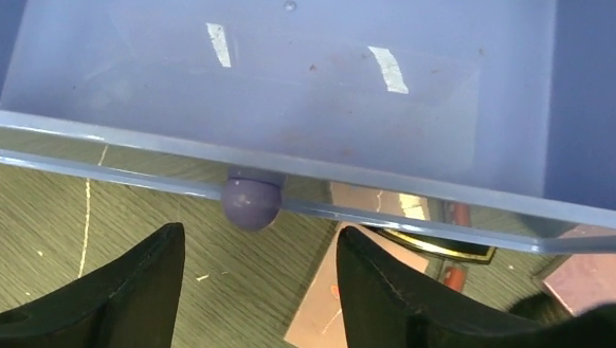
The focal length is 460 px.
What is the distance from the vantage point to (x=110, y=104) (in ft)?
0.567

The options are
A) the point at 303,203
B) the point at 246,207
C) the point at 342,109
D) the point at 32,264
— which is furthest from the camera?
the point at 32,264

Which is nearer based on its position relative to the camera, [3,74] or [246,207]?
[246,207]

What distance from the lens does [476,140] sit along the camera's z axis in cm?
18.3

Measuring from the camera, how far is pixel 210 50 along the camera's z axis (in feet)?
0.595

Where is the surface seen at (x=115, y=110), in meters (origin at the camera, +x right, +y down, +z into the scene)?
(-0.075, -0.025, 0.172)

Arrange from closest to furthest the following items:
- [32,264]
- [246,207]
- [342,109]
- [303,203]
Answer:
[246,207] < [303,203] < [342,109] < [32,264]

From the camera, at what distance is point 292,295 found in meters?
0.253

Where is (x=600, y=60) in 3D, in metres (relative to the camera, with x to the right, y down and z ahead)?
(0.099, -0.038, 0.164)

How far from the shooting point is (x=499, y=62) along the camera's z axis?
19.0 cm

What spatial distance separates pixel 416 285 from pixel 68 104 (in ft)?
0.480

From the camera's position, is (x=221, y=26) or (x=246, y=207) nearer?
(x=246, y=207)

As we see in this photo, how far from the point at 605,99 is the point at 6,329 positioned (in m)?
0.177

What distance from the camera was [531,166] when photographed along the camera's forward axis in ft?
0.596

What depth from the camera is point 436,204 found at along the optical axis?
115mm

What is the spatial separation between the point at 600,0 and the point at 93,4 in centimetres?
19.0

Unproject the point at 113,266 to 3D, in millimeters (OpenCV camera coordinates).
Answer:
(-45, 22, 103)

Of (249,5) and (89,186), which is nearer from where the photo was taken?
(249,5)

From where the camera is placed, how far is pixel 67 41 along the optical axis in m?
0.175

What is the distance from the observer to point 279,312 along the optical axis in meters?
0.251

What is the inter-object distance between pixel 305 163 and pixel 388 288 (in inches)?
1.29

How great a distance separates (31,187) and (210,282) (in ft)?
0.387

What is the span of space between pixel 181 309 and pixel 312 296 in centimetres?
7.3
